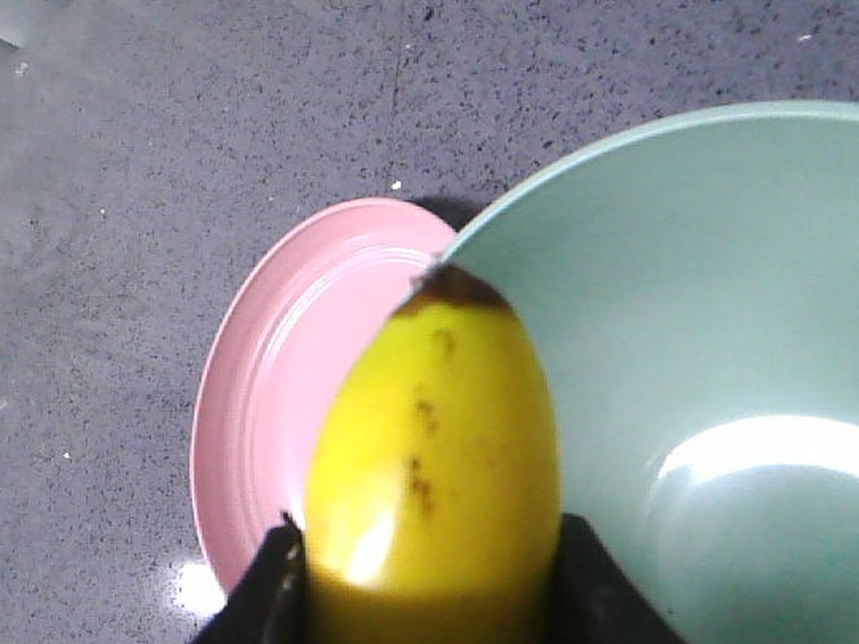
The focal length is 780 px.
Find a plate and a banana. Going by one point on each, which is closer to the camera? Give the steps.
Plate: at (277, 396), depth ≈ 40.5 cm
Banana: at (438, 461), depth ≈ 8.8 cm
Compare the depths: 8.8 < 40.5
Answer: banana
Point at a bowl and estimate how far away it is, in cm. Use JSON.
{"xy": [737, 396], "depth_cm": 22.6}
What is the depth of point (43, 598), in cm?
55.7
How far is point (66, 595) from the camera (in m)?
0.54
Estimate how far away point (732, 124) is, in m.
0.16
